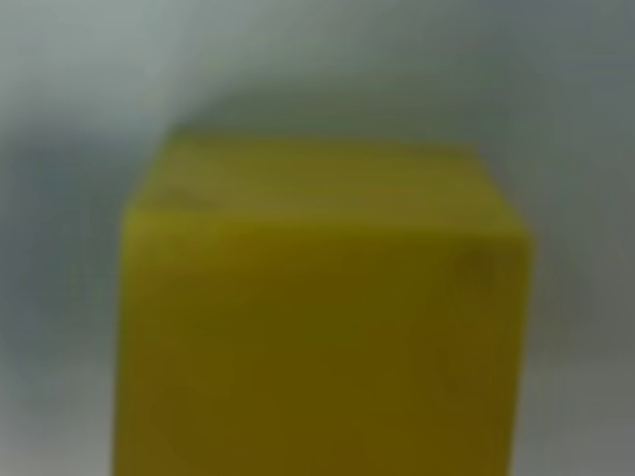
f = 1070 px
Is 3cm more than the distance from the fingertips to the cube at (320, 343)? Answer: Yes.
